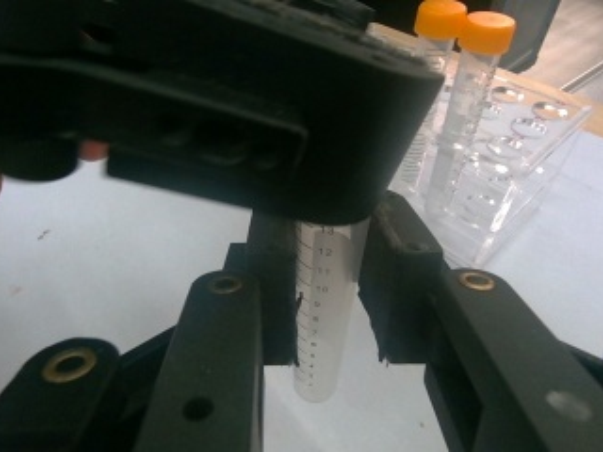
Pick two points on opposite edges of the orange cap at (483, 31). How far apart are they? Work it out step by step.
Real size ≈ 2.0 cm
Opposite edges: (465, 25), (511, 41)
Apparent size = √((511 − 465)² + (41 − 25)²) = 49 px
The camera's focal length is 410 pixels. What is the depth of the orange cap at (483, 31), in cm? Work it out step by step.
Distance = focal length × real size / apparent size = 410 × 2.0 / 49 = 16.7 cm
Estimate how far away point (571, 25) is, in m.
2.287
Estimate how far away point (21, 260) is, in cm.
23.5
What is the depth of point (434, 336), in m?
0.090
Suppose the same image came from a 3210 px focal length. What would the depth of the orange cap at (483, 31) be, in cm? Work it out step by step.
Distance = focal length × real size / apparent size = 3210 × 2.0 / 49 = 131.0 cm
